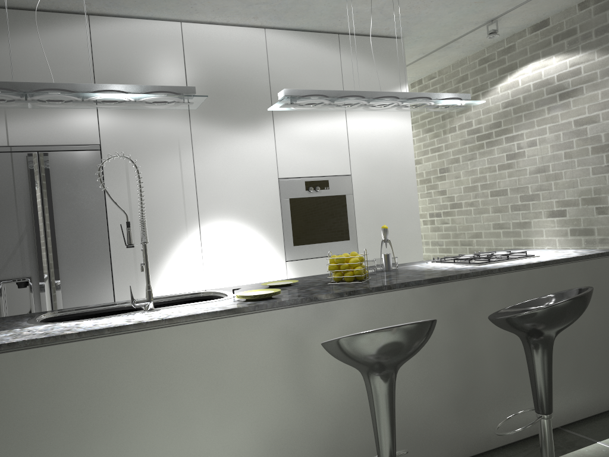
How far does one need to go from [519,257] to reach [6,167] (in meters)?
3.41

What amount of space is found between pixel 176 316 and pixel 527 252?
103 inches

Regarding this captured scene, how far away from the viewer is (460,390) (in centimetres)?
276

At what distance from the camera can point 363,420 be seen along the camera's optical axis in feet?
8.25

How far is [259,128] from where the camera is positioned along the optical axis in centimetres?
437

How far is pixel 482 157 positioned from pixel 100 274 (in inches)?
159

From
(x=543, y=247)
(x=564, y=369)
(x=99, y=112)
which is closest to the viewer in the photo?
(x=564, y=369)

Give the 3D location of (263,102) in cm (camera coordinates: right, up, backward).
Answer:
(-34, 105, -439)

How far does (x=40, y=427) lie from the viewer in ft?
6.43

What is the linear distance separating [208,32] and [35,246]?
82.2 inches

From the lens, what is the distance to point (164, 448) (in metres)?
2.14

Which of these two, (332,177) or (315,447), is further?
(332,177)

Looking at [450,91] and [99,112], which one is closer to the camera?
[99,112]

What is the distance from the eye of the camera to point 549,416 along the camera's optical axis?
2.34 meters

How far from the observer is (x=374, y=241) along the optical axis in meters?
4.79

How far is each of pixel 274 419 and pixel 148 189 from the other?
2.26 metres

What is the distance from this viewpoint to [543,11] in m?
4.66

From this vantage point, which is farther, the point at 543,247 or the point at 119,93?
the point at 543,247

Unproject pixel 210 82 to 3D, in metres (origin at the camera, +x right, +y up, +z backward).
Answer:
(-0.75, 1.17, -4.21)

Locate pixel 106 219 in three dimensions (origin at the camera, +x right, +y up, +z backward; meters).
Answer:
(-1.48, 0.07, -3.96)

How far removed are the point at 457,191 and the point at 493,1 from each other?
2.31 meters

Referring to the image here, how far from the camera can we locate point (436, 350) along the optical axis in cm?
270

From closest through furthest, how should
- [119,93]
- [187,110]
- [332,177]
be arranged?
1. [119,93]
2. [187,110]
3. [332,177]
